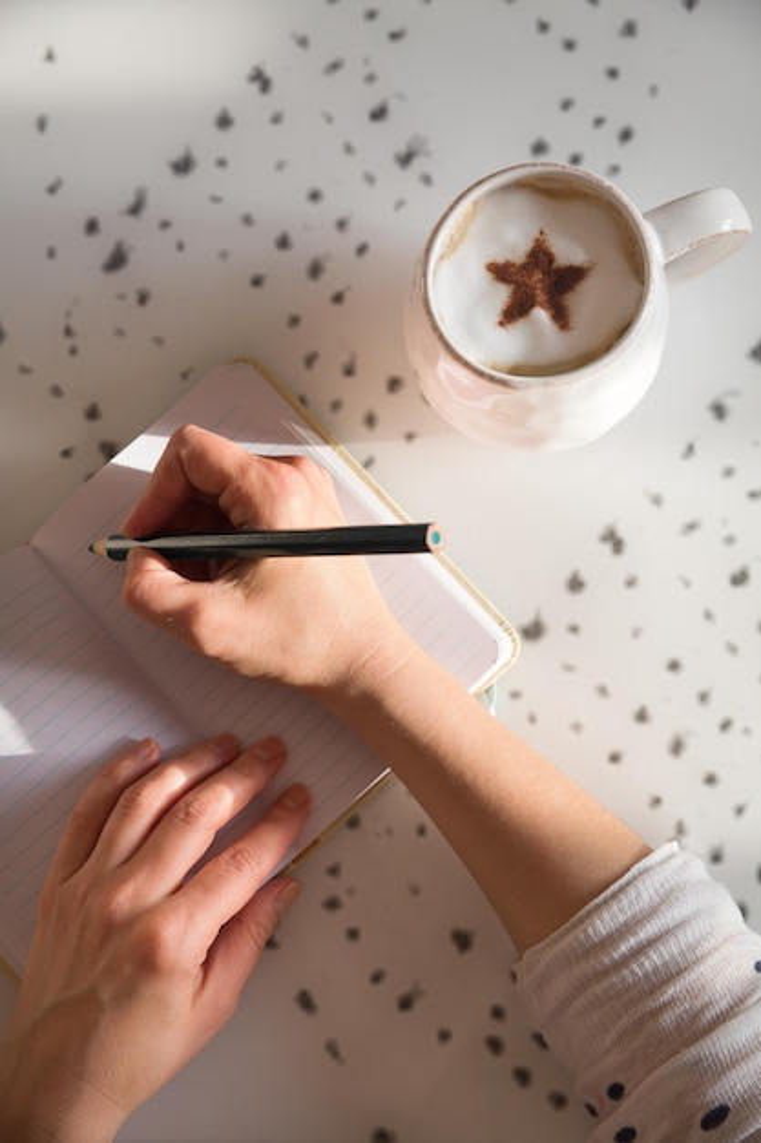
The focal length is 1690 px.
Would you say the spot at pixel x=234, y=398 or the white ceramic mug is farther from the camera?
The spot at pixel x=234, y=398
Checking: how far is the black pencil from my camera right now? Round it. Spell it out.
Twenty-four inches
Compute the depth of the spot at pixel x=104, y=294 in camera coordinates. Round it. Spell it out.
Twenty-nine inches
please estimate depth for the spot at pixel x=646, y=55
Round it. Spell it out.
Twenty-nine inches
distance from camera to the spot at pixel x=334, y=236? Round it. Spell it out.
Twenty-nine inches
